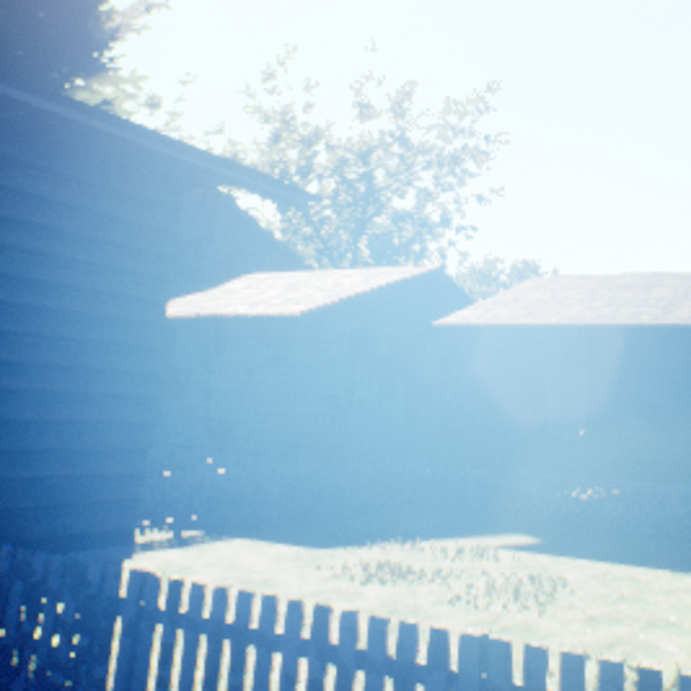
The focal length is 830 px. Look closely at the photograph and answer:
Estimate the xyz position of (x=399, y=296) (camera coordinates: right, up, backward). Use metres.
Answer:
(1.74, 1.56, -24.72)

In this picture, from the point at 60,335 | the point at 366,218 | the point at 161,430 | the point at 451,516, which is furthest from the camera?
the point at 366,218

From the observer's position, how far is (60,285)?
7774 mm

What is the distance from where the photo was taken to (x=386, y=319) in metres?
24.2

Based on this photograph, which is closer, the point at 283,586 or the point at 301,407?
the point at 283,586

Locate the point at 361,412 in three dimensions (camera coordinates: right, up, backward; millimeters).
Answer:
(841, -2331, -32621)

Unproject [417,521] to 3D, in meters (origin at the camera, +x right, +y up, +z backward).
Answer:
(1.79, -3.79, -19.46)

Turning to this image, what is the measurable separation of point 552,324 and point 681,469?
424cm

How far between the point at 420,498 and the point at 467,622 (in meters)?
12.9

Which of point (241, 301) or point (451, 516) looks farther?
point (241, 301)

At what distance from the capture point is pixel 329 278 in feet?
84.9

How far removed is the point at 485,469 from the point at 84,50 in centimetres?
1337

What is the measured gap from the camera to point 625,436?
18932 millimetres

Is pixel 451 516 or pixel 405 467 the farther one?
pixel 405 467

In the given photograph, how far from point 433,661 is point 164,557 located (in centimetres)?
1017

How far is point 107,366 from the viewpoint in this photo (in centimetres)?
821

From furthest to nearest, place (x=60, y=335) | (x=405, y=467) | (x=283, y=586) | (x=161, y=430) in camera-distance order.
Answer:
1. (x=161, y=430)
2. (x=405, y=467)
3. (x=283, y=586)
4. (x=60, y=335)

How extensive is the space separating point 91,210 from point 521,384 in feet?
47.6

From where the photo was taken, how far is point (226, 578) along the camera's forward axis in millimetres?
12746

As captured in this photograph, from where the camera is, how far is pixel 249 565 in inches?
541

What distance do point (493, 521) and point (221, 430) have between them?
24.7ft

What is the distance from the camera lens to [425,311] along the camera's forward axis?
25901 mm

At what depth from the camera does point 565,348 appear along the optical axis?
19971 millimetres
